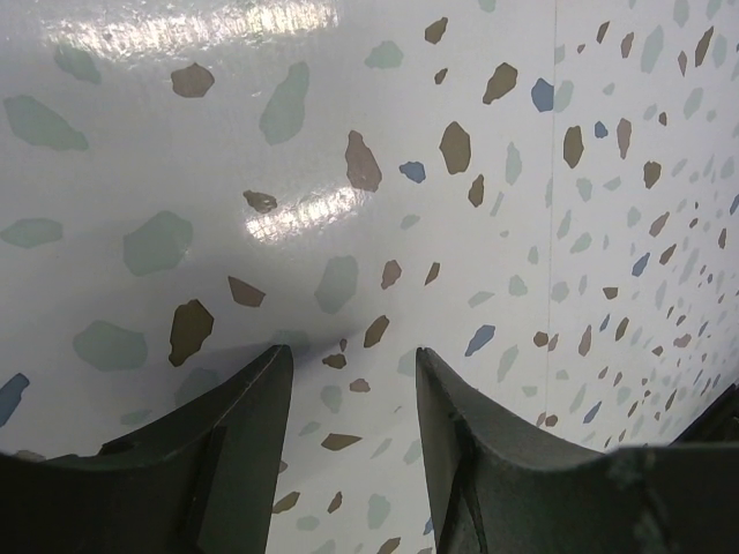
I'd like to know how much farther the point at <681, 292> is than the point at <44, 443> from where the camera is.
~200 mm
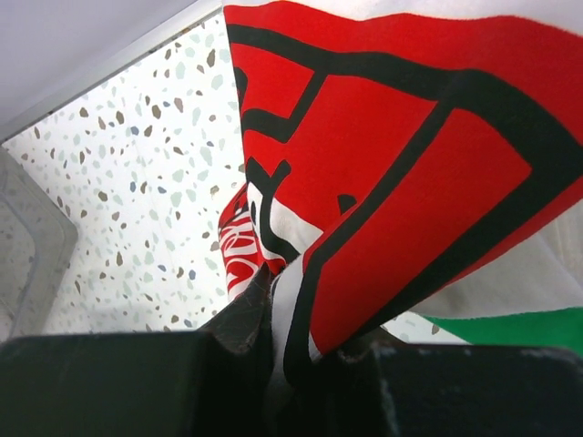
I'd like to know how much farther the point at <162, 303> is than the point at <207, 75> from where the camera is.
~119 mm
